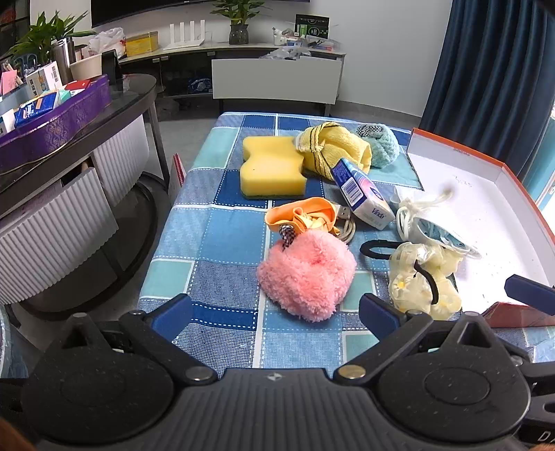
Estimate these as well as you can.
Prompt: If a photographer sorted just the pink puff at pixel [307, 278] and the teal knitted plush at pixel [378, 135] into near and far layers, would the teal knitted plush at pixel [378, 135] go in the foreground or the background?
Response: the background

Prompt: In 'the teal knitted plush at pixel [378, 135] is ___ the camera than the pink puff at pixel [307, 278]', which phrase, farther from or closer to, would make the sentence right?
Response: farther from

